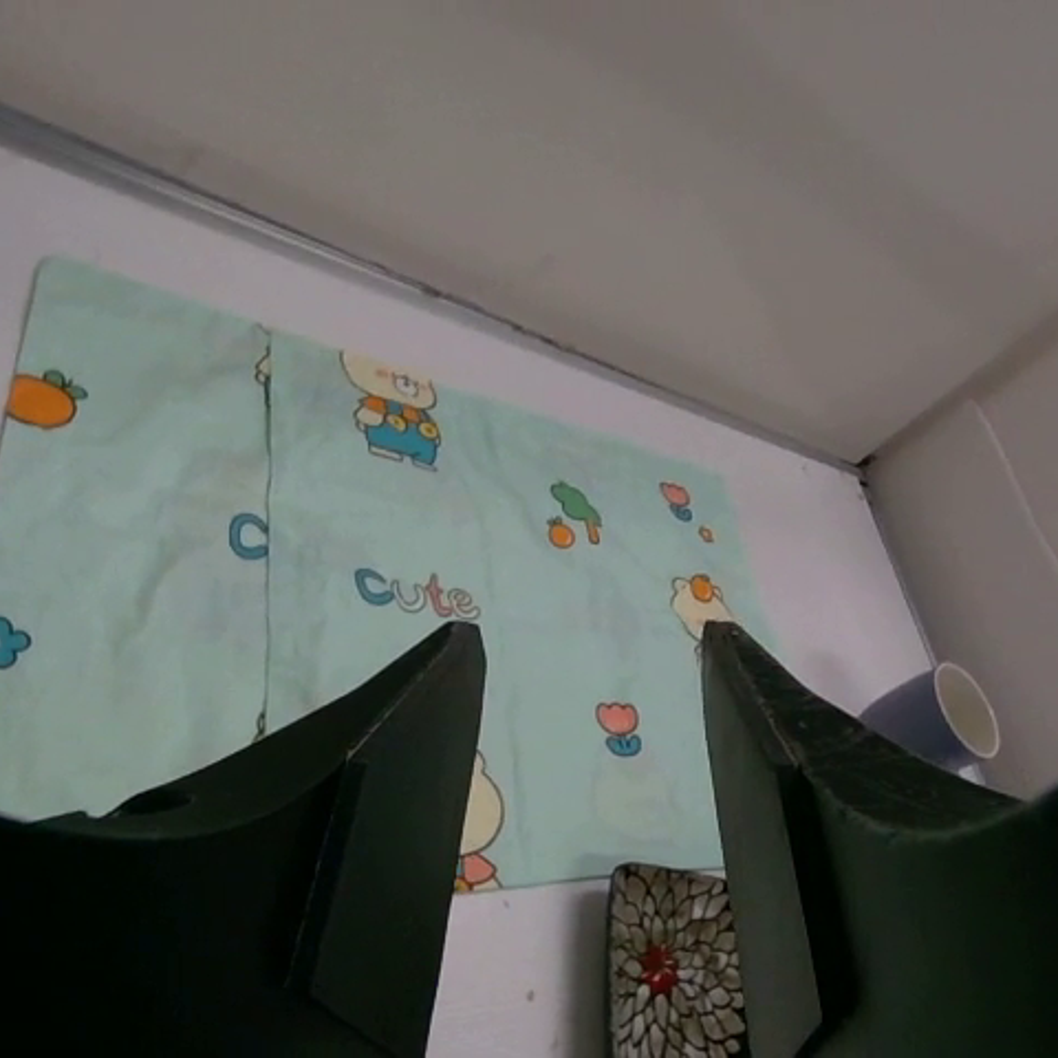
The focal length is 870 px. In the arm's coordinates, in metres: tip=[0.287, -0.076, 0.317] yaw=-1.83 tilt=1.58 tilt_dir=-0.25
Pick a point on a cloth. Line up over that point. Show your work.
Cloth: pixel (258, 508)
Spot straight below the gripper: (123, 982)
Gap right in the image ~ -0.011 m, after correcting for the viewing angle (in raw pixels, the point is right of the landing spot)
Gap up in the image ~ 0.244 m
Image right, in the arm's axes = (cos(yaw), sin(yaw)) = (cos(-1.83), sin(-1.83)) = (-0.256, -0.967)
Image up, in the arm's axes = (-sin(yaw), cos(yaw)) = (0.967, -0.256)
Move = gap right * image right + gap up * image up = -0.011 * (-0.256, -0.967) + 0.244 * (0.967, -0.256) = (0.239, -0.052) m
New position = tip + move = (0.287, -0.076) + (0.239, -0.052) = (0.526, -0.128) m
Length of the move = sqrt(0.239**2 + (-0.052)**2) = 0.245 m
Lined up before the move (within 0.02 m)? 0.245 >= 0.02, so no
